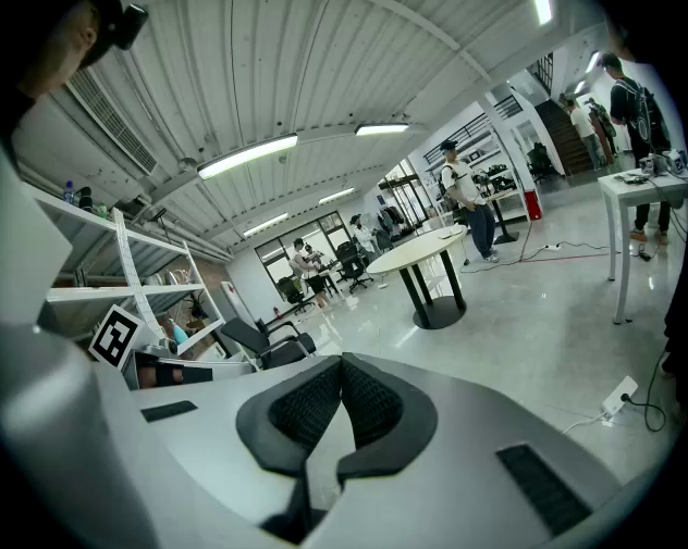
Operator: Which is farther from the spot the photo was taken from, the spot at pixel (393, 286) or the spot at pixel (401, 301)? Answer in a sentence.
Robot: Depth comparison of the spot at pixel (393, 286) and the spot at pixel (401, 301): the farther is the spot at pixel (393, 286).
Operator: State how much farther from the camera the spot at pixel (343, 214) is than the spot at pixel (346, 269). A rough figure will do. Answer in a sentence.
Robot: The camera's distance to the spot at pixel (343, 214) is greater than its distance to the spot at pixel (346, 269) by 2.3 meters.
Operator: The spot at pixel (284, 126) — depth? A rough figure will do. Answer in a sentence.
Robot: The spot at pixel (284, 126) appears at a camera distance of 1.7 meters.
